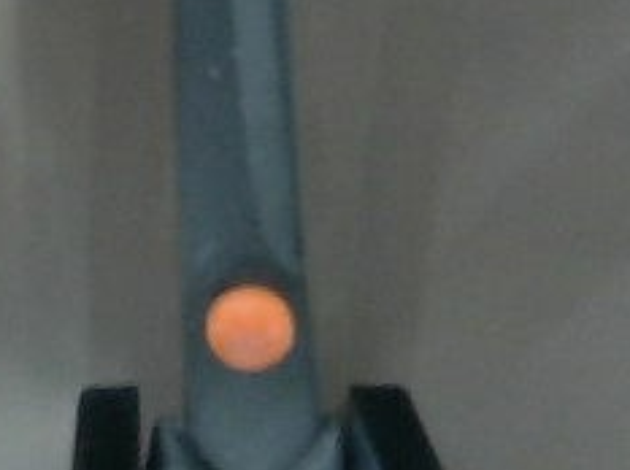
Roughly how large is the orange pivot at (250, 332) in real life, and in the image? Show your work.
Physical size ≈ 1.0 cm
Endpoints: (250, 284), (250, 371)
Apparent size = 371 - 284 = 87 px
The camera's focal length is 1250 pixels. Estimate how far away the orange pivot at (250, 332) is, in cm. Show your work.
Depth = focal length × physical size / apparent size = 1250 × 1.0 / 87 = 14.4 cm
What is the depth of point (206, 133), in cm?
14.3
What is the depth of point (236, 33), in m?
0.14
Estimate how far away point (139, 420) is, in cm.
14.8
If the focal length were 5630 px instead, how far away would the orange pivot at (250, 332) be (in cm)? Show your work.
Depth = focal length × physical size / apparent size = 5630 × 1.0 / 87 = 64.7 cm
